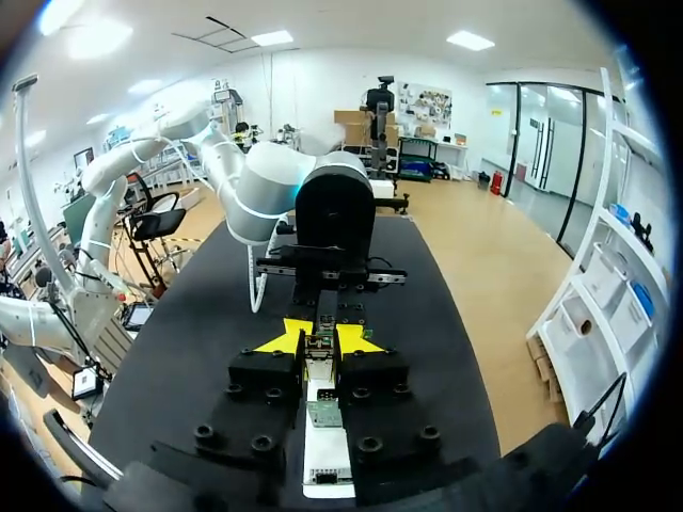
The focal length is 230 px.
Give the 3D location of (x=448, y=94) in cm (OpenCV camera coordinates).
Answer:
(226.0, -287.3, 299.4)

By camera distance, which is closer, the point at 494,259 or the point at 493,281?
the point at 493,281

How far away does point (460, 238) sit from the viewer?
6.570 feet

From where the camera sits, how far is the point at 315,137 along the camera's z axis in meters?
3.364

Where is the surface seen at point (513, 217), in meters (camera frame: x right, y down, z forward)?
(2.747, -0.468, 2.446)

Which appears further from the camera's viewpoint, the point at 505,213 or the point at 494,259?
the point at 505,213

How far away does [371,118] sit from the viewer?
2129 millimetres

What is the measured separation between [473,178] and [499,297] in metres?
3.521

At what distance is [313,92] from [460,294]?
348.7 centimetres

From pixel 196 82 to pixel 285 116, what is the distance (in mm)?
1907

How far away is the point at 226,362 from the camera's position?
323 mm

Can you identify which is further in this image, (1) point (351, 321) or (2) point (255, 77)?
(2) point (255, 77)

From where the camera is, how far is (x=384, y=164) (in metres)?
2.152

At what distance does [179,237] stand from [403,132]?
387.1 cm

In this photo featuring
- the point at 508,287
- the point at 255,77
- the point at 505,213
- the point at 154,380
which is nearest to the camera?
the point at 154,380

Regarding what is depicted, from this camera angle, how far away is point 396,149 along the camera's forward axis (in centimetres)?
308.6

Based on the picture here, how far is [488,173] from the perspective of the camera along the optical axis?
3588 mm

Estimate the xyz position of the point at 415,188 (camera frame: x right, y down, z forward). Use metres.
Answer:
(1.346, -0.921, 3.156)

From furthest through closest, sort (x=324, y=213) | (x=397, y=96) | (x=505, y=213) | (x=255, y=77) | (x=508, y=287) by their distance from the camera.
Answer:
(x=397, y=96), (x=255, y=77), (x=505, y=213), (x=508, y=287), (x=324, y=213)

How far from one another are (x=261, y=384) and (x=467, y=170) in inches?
199.09

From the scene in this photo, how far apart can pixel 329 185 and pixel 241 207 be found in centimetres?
18.0

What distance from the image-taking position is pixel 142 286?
1.460 metres

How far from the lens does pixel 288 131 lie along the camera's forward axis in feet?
9.220
